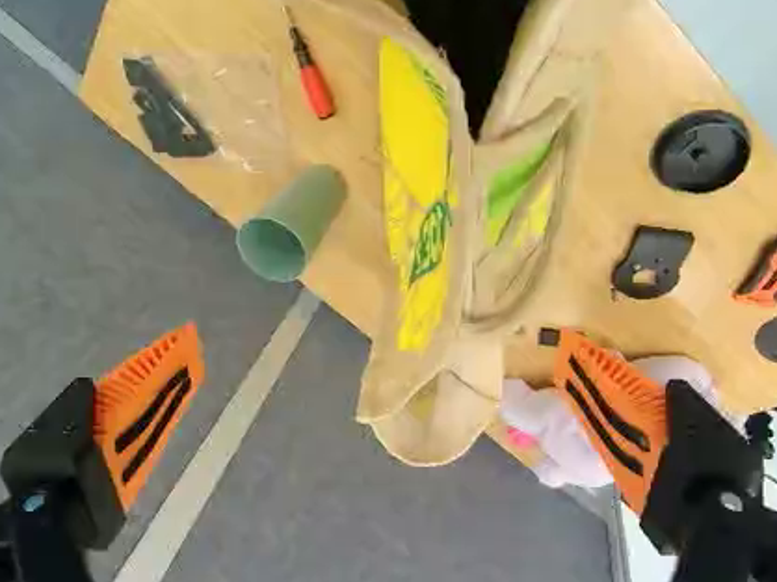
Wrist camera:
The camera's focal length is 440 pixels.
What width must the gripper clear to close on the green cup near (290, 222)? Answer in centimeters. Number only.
7.4
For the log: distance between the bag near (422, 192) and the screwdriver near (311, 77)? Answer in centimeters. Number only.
22.1
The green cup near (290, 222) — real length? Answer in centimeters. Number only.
17.3
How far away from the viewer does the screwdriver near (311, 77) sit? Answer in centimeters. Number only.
54.9
